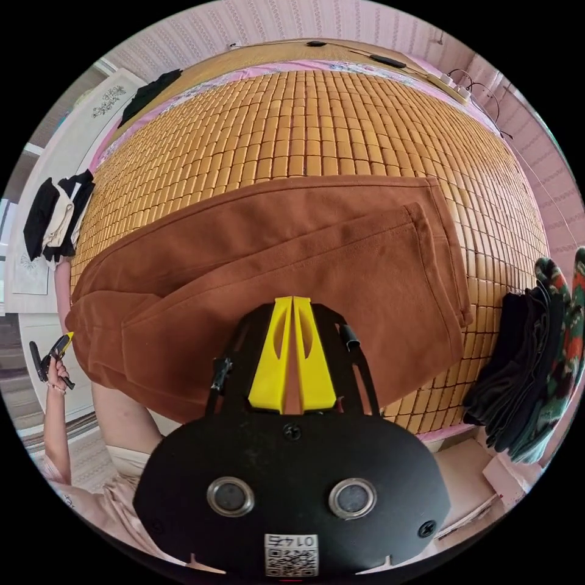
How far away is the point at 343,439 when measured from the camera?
0.041 meters

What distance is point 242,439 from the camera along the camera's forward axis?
0.042 metres

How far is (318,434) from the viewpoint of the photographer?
44mm
